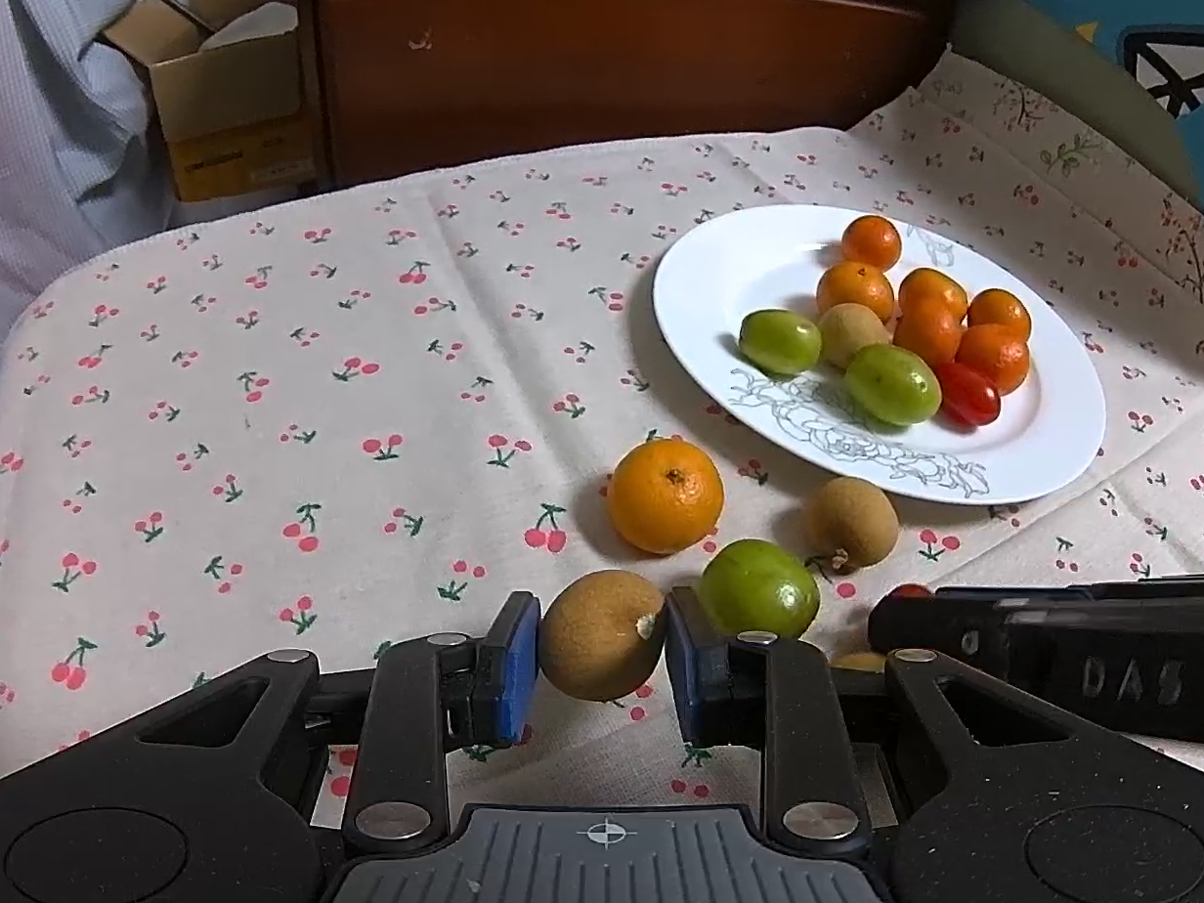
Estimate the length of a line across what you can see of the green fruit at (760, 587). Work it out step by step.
Actual size ≈ 3.2 cm
Opposite edges: (699, 583), (818, 591)
Size in the image = √((818 − 699)² + (591 − 583)²) = 119 px
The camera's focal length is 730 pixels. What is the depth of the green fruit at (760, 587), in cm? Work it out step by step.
Distance = focal length × actual size ÷ size in the image = 730 × 3.2 ÷ 119 = 19.6 cm
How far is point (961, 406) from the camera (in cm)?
25.5
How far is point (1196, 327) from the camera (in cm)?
31.1
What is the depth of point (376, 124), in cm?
41.5
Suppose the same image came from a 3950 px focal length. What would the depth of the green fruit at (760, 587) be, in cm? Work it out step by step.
Distance = focal length × actual size ÷ size in the image = 3950 × 3.2 ÷ 119 = 106.2 cm
